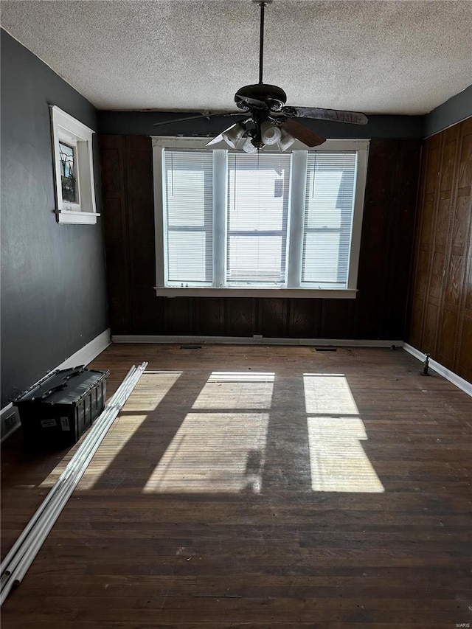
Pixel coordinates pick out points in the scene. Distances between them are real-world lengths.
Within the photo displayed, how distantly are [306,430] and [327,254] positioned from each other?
108 inches

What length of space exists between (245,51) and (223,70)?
0.45 meters

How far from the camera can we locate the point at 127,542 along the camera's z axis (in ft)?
6.57

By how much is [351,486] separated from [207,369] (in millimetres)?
2306

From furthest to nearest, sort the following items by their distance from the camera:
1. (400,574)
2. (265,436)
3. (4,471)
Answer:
(265,436)
(4,471)
(400,574)

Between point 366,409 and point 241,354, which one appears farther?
point 241,354

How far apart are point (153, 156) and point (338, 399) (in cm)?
362

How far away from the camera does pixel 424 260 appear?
4.86 metres

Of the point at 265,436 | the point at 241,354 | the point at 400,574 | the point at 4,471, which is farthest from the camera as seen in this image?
the point at 241,354

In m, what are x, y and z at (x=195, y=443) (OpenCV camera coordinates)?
(-0.30, 0.94, 2.94)

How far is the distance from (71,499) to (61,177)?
301cm

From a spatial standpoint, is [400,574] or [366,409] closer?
[400,574]

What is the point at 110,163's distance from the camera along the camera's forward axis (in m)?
5.04

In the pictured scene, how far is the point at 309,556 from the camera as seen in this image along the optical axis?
1935mm

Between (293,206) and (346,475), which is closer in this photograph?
(346,475)

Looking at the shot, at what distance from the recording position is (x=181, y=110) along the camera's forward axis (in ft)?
16.0

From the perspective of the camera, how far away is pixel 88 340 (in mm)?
4648

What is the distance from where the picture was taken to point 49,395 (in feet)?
9.25

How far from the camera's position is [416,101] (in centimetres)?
437

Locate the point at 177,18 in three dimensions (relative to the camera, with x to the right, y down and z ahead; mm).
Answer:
(-392, -1978, 2691)

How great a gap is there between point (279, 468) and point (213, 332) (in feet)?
9.81

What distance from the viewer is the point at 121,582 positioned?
1.78 m

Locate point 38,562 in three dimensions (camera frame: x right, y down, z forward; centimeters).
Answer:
(-92, 115, 188)
